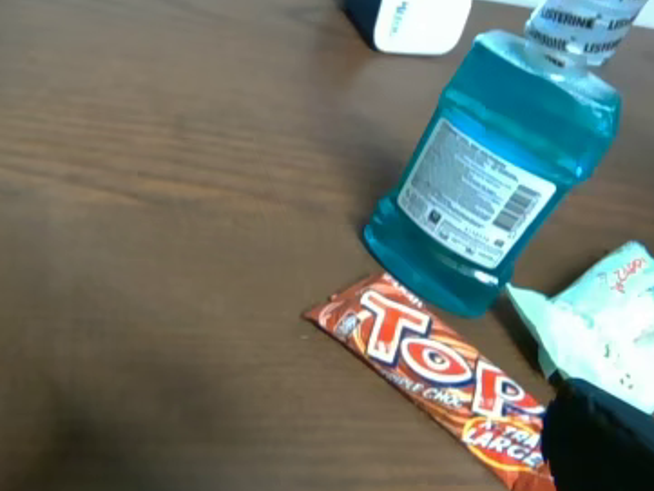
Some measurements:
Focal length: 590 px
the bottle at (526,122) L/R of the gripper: right
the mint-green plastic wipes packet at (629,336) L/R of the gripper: right
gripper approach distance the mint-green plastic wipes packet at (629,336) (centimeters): 16
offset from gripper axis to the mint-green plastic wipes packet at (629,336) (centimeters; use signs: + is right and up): (18, -11)
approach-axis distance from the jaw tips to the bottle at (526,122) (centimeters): 16
